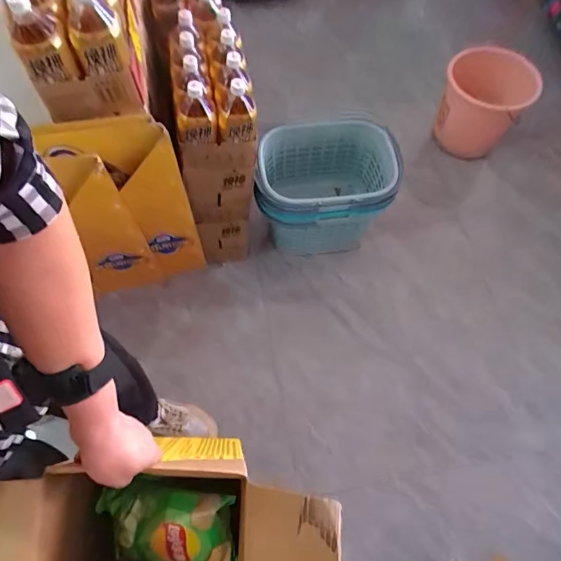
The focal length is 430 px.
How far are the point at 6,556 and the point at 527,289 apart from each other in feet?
4.716

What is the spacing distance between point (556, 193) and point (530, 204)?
9.5cm

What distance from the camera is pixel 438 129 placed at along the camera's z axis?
5.946ft

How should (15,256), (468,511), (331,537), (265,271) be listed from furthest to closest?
(265,271) > (468,511) > (331,537) > (15,256)

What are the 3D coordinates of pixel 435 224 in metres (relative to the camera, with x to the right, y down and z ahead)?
(0.660, -0.237, 1.835)

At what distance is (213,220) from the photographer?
4.135ft

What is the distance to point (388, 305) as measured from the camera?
135.3 cm

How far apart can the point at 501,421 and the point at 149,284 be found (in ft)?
3.770

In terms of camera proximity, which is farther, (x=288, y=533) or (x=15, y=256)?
(x=288, y=533)

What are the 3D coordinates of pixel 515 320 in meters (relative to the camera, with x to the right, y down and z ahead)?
(0.730, 0.125, 1.328)

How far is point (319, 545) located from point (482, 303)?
1.135 metres

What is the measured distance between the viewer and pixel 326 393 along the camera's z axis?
1255 mm

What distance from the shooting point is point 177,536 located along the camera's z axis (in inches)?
21.92

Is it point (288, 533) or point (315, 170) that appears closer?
point (288, 533)

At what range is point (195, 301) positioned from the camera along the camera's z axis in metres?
1.279

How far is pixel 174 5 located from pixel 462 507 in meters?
1.509

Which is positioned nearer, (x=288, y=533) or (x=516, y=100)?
(x=288, y=533)

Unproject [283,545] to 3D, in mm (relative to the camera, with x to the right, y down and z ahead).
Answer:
(3, 273, 431)

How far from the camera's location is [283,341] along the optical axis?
4.266 feet

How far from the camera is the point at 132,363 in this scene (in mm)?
964

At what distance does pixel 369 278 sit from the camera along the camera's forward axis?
138.9cm

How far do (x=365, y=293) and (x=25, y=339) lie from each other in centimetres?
112.4

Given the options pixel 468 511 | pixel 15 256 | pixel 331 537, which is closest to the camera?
pixel 15 256
